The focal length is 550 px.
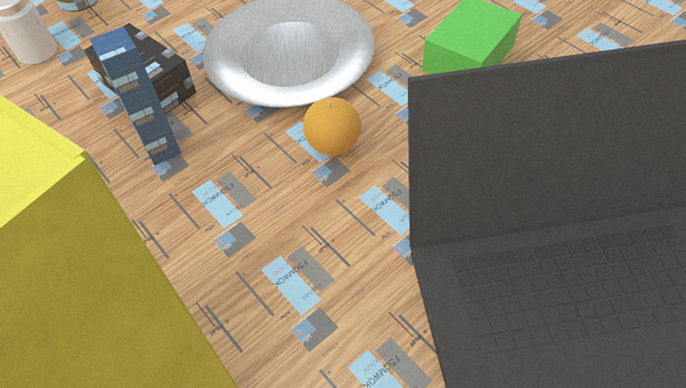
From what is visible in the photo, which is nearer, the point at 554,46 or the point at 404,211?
the point at 404,211

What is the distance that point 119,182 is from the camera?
723 millimetres

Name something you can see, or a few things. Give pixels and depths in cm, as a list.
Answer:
- plate [288, 51]: 85.7 cm
- box [136, 93]: 64.2 cm
- laptop [553, 219]: 63.7 cm

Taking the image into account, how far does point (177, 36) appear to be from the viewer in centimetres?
89.4

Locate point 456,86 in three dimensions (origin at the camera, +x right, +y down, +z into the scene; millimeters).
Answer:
(107, -102, 516)

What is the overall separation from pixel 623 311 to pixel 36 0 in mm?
1033

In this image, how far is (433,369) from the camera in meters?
0.565

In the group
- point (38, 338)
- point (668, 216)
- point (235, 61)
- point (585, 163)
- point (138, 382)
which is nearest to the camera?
point (38, 338)

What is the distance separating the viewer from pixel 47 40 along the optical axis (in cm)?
85.2

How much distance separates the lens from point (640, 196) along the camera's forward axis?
24.98 inches

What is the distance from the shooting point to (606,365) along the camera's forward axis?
1.801 ft

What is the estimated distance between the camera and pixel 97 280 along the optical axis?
0.873ft

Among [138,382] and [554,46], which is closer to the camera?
[138,382]

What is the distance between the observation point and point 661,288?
23.44 inches

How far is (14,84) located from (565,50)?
0.848 m

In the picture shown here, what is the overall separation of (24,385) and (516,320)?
0.465 metres

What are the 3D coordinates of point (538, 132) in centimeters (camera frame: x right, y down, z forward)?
(20.0, -6.3, 56.0)

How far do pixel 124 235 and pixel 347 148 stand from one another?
461 mm
